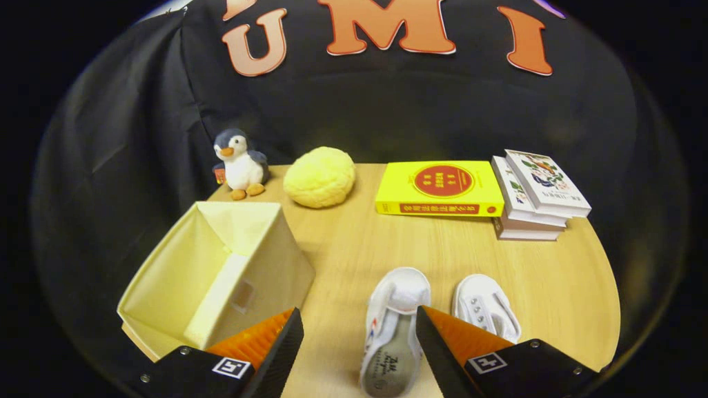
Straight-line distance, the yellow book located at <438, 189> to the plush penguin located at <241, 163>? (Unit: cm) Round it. 51 cm
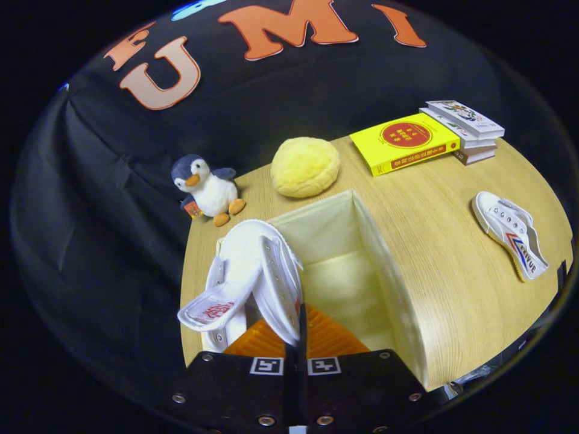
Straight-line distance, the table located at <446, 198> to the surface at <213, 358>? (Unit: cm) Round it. 47 cm
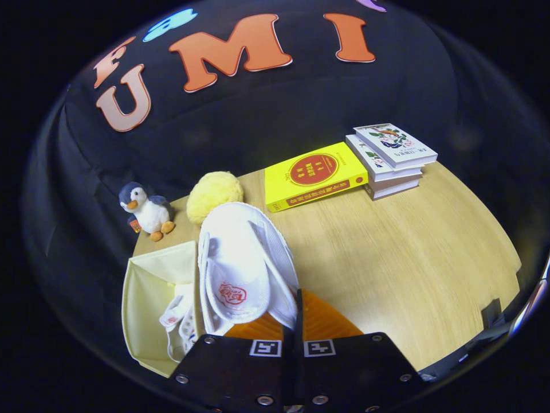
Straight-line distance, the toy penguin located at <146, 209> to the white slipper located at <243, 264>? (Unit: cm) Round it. 55 cm
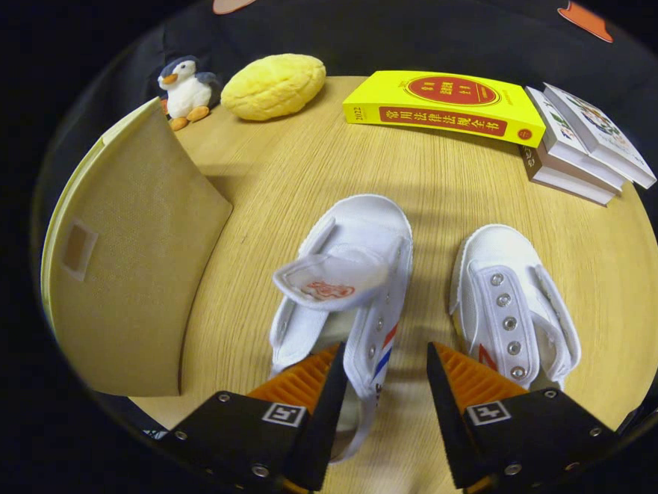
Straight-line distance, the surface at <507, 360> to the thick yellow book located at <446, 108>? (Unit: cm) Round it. 30 cm
